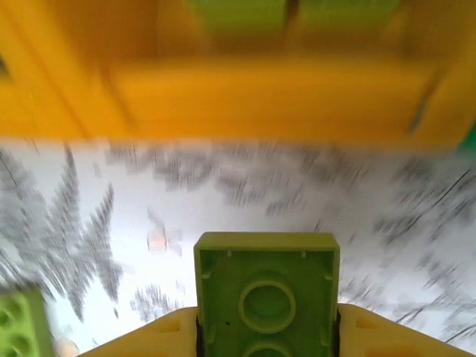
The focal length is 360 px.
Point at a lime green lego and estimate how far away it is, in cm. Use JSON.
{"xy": [265, 285], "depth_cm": 8.1}
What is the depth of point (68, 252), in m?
0.16
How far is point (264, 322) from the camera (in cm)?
8.2
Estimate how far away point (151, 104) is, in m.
0.11
